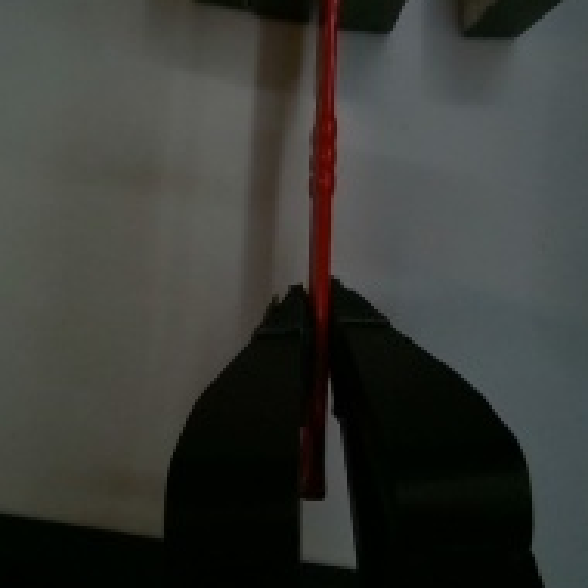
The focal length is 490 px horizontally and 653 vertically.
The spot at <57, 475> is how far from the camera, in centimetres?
~20.2 centimetres
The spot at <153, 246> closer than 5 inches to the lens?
no
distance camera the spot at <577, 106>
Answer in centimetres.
~19.2 centimetres
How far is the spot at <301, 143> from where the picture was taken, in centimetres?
~19.1 centimetres
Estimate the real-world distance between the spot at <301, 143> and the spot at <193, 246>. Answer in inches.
~2.1 inches
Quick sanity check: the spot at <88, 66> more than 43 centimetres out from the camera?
no
